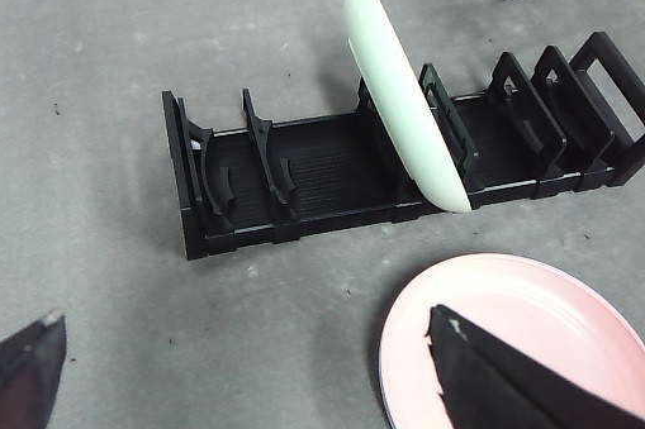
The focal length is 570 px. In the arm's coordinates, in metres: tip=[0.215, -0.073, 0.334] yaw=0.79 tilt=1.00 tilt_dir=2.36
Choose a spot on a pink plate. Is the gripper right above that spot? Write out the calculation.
Pink plate: pixel (522, 300)
Going straight down, the gripper lands: below the image
Error right in the image ≈ 0.216 m
Error up in the image ≈ 0.154 m
Image right, in the arm's axes = (cos(yaw), sin(yaw)) = (cos(0.79), sin(0.79)) = (0.704, 0.710)
Image up, in the arm's axes = (-sin(yaw), cos(yaw)) = (-0.710, 0.704)
Move = error right · image right + error up · image up = 0.216 · (0.704, 0.710) + 0.154 · (-0.710, 0.704) = (0.043, 0.262) m
Goal = tip + move = (0.215, -0.073) + (0.043, 0.262) = (0.258, 0.189) m
Length of the move = √(0.043² + 0.262²) = 0.266 m
Lined up (within 0.02 m)? 0.266 ≥ 0.02, so no
